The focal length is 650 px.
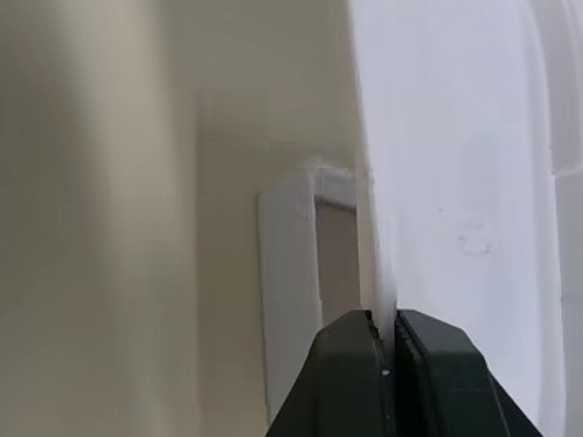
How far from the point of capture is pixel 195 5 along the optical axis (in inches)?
7.33

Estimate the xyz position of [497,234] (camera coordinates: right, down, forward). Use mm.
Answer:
(49, 4, 151)

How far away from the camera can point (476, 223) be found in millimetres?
146

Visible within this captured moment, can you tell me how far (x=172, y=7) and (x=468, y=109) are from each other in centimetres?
8.4

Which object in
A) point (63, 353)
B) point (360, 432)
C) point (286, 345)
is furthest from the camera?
point (286, 345)

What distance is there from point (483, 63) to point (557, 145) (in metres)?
0.034

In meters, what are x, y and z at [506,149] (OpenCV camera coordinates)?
(0.052, -0.017, 0.158)

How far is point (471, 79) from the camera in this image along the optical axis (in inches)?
6.01

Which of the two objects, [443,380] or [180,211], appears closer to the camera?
[443,380]

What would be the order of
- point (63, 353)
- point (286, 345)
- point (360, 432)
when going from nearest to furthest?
1. point (360, 432)
2. point (63, 353)
3. point (286, 345)

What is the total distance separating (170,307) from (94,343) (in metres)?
0.021

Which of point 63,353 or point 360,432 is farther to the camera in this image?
point 63,353

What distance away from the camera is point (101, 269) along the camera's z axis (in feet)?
0.480

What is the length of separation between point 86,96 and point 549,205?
0.117 m

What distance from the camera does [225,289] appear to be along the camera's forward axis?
6.60 inches

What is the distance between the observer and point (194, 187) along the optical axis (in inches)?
6.67

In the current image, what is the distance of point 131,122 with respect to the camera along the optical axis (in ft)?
0.531

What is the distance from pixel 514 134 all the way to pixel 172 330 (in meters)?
0.096

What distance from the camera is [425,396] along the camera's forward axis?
0.070 m

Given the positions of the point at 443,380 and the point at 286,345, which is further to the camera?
the point at 286,345

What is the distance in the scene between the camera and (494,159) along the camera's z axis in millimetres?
155

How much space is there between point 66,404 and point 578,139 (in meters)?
0.142

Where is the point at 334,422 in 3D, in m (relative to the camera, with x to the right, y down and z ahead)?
(0.004, 0.021, 0.065)
